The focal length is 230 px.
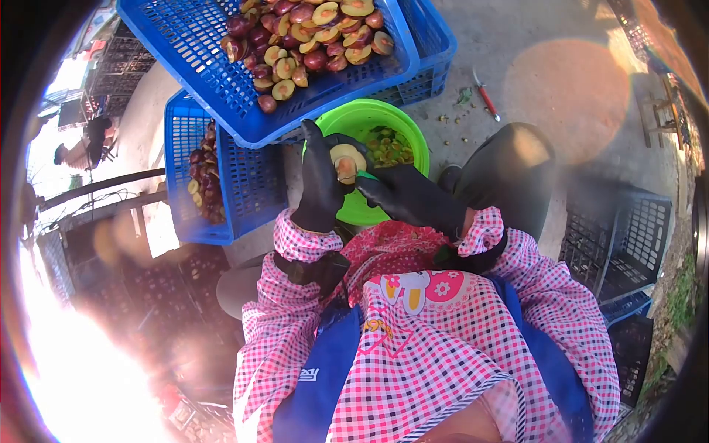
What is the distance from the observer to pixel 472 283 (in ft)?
0.78

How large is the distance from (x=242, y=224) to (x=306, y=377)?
20.93 inches

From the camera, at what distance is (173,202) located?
61.9 centimetres

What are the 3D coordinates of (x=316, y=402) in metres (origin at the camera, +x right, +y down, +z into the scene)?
(-0.046, 0.163, 0.162)

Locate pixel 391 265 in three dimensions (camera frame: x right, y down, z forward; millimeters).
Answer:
(42, 59, 353)

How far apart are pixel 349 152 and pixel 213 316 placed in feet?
3.27

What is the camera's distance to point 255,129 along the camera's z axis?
16.97 inches

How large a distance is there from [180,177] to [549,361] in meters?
1.04

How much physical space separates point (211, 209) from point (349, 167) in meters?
0.70

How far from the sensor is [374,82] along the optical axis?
314mm

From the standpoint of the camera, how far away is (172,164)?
0.59 meters

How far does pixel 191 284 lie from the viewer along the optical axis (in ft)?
2.52

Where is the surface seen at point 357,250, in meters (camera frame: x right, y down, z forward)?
(-0.017, 0.049, 0.479)

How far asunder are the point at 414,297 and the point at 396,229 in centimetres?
24.7

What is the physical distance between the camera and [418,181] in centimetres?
27.2

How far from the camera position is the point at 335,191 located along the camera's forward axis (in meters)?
0.29

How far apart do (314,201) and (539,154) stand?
311 mm

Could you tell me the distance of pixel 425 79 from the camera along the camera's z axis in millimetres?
419
